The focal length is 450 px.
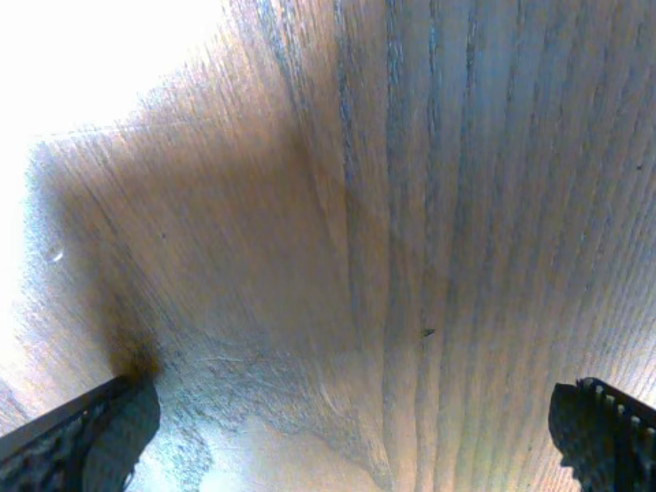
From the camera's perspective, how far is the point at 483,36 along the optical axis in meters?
0.07

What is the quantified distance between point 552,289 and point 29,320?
0.11 m

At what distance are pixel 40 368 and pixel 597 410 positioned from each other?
0.11 m

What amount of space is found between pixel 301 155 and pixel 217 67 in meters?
0.02

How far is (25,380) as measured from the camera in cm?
9.1

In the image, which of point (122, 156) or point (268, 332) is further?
point (268, 332)

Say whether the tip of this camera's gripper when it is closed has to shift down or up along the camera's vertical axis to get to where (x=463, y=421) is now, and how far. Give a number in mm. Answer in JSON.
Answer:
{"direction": "down", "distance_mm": 22}

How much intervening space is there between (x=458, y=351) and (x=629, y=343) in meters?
0.06

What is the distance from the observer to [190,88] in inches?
2.56

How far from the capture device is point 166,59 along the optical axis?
0.06 metres

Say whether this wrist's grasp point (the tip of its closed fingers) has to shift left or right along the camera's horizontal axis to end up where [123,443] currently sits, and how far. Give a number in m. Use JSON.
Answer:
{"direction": "left", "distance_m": 0.047}

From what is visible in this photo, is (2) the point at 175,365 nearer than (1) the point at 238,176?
No

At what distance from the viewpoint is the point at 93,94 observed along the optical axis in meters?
0.06

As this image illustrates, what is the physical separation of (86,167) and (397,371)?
8.4 centimetres

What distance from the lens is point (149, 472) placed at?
11.8cm

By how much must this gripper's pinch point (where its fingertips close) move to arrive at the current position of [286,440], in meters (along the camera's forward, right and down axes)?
(0.028, -0.016, 0.020)

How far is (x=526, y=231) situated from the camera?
0.314 ft

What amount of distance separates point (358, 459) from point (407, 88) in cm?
11.4

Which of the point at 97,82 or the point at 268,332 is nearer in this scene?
the point at 97,82

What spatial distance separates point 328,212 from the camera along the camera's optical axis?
3.24 inches

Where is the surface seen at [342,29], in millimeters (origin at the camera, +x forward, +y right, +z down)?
(64, 2, -32)

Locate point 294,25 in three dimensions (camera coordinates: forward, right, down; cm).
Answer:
(6.3, -0.5, -3.1)

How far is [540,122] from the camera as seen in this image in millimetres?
80

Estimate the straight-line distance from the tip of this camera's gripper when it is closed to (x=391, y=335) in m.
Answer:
0.02

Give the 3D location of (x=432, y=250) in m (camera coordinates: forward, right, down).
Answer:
(0.093, 0.022, 0.001)
